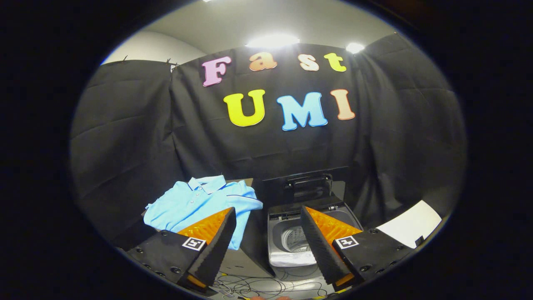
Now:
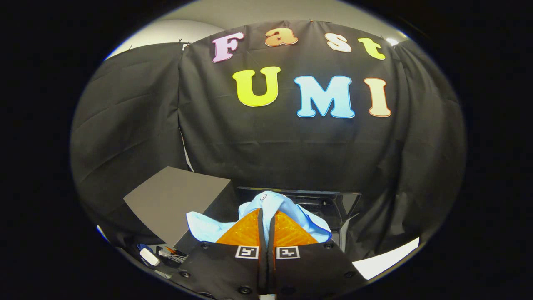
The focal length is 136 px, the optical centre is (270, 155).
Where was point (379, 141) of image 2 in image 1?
[351, 139]
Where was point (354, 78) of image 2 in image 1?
[323, 91]
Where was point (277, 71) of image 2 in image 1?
[262, 93]
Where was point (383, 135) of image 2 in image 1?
[352, 133]
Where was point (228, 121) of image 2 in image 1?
[223, 140]
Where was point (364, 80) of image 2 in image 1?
[331, 92]
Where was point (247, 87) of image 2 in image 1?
[238, 109]
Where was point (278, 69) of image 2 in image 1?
[263, 91]
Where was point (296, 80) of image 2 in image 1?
[278, 100]
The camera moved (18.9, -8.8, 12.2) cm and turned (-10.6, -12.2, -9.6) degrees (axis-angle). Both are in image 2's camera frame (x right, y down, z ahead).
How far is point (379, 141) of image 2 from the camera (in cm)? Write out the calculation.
Same point in image 1: (351, 139)
Lens distortion: too large to triangulate
Estimated depth ≈ 68.2 cm
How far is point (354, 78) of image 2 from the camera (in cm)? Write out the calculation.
Same point in image 1: (323, 91)
Lens distortion: too large to triangulate
Estimated depth ≈ 58.0 cm
